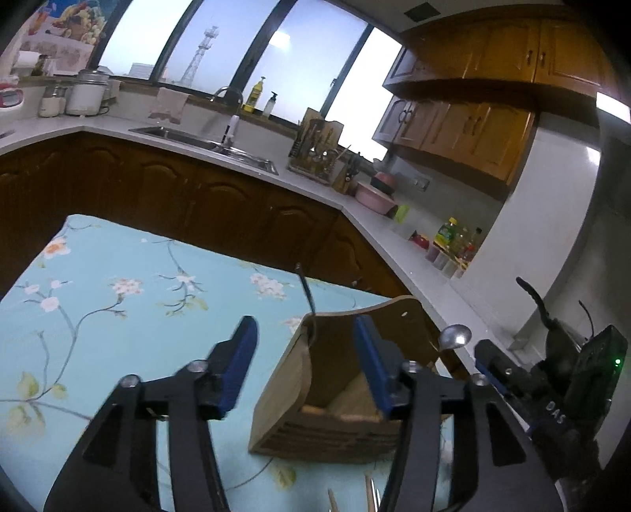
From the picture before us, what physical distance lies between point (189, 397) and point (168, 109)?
1702 mm

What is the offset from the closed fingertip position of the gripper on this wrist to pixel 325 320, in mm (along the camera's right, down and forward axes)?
(16, 9, 40)

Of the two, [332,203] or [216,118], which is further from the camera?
[216,118]

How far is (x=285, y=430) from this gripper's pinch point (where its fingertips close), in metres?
0.091

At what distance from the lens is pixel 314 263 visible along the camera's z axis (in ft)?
4.325

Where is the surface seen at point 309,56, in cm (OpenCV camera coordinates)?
(4.4, -147.9, 132.6)

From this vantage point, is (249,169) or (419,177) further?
(419,177)

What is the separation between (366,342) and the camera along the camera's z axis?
0.313 feet

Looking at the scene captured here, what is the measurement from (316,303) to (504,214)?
796 mm

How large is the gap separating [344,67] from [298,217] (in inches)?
51.25

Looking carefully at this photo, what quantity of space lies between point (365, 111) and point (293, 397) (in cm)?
196.7

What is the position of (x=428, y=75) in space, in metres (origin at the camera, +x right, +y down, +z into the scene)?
(0.706, -1.042, 0.944)

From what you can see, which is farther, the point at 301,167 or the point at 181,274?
the point at 301,167

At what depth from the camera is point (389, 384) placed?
0.231ft

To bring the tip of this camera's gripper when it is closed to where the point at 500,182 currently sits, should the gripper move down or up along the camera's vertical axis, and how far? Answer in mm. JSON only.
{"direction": "up", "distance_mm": 325}

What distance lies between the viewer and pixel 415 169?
5.023 ft

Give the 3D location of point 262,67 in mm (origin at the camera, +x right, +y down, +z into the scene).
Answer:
(-295, -1356, 1308)

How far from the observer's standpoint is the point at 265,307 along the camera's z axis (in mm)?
376

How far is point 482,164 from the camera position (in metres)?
0.729

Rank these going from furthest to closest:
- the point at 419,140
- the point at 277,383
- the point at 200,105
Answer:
the point at 200,105, the point at 419,140, the point at 277,383

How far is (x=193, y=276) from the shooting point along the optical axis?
0.355 metres

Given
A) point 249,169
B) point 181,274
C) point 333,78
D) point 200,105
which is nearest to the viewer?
point 181,274

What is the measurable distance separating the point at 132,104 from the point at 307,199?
4.567ft

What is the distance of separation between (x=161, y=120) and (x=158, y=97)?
0.550ft

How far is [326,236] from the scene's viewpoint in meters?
1.260

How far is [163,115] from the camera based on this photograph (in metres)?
1.179

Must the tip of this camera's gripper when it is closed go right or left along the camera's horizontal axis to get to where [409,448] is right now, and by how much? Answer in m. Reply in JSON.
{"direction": "right", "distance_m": 0.027}
